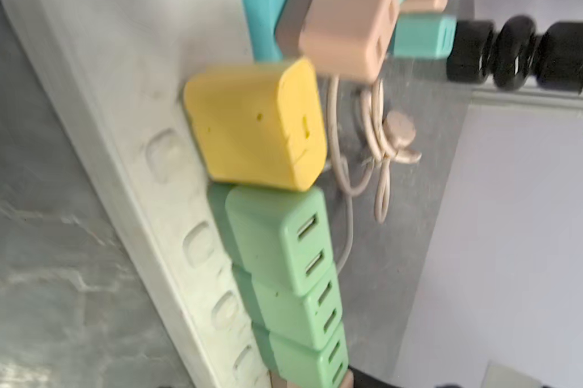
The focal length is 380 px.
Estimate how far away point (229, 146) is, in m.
0.14
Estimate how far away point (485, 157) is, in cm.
79.8
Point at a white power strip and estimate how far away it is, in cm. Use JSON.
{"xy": [124, 19], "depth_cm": 11.8}
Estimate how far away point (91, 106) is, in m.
0.12
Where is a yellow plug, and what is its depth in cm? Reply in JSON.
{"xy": [253, 106], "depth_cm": 12.7}
